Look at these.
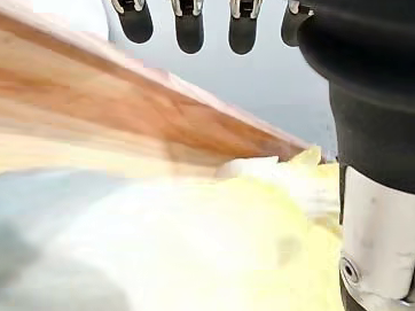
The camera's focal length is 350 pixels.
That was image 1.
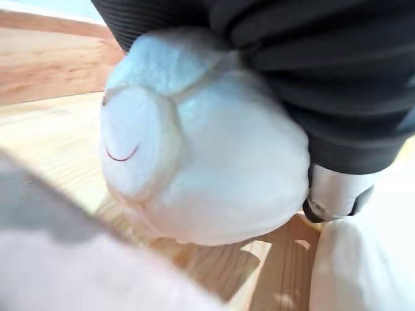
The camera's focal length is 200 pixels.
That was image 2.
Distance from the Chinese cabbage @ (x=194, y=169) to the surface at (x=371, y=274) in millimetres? 135
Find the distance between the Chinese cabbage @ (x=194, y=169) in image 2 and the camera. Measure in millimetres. 73
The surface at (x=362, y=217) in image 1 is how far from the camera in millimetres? 94
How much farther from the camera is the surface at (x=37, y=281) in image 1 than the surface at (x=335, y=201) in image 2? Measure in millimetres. 54
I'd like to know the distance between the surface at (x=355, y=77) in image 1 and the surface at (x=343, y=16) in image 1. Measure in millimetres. 12
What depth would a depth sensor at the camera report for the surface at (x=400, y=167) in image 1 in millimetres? 78
